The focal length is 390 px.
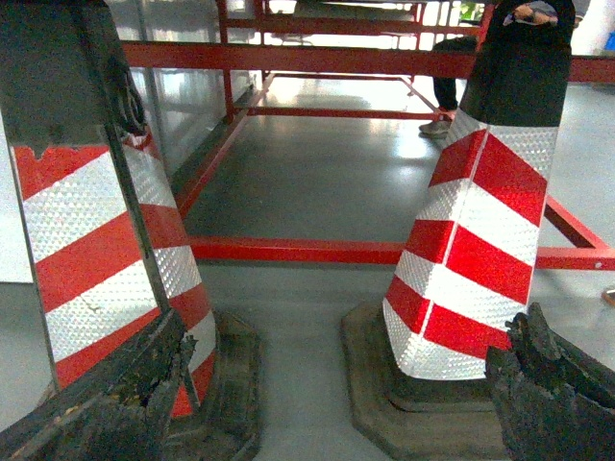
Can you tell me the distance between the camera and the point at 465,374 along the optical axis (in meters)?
0.628

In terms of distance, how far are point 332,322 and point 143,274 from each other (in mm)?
514

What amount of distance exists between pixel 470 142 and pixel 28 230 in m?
0.530

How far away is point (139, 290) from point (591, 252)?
3.216 ft

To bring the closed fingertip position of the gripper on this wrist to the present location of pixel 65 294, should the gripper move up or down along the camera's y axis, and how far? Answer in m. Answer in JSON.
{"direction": "down", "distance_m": 0.039}

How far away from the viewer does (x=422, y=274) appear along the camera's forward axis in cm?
60.3

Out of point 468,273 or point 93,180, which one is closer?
point 93,180

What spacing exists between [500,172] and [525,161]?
33mm

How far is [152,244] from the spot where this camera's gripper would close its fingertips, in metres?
0.404

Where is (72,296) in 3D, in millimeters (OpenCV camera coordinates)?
(-283, 64, 448)

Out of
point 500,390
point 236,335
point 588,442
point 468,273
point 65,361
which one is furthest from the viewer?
point 236,335

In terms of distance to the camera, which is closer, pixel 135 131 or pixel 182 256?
pixel 135 131

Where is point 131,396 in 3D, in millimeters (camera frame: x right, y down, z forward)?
(-35, 29, 73)

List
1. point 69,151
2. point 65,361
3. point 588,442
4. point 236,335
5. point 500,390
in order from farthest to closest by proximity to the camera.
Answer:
point 236,335 > point 65,361 > point 69,151 > point 500,390 > point 588,442

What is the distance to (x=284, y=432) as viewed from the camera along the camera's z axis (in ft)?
2.145

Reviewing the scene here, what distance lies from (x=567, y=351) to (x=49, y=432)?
3.94 inches

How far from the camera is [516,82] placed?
457 millimetres

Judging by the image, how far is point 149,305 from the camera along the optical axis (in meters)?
0.462

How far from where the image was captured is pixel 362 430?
2.123 feet

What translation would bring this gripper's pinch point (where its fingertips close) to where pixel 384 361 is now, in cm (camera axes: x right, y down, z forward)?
(11.7, 20.0, 61.4)

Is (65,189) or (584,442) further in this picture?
(65,189)

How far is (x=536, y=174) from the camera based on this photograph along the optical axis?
50.3 cm

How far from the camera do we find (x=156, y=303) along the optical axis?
46.2 cm

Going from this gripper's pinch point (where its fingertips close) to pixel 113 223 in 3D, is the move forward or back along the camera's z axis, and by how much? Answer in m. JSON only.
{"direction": "forward", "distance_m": 0.322}

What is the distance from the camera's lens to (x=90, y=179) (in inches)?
15.87

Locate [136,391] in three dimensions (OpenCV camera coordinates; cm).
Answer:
(-3.5, 2.9, 7.5)

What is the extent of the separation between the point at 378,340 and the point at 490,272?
0.941 feet
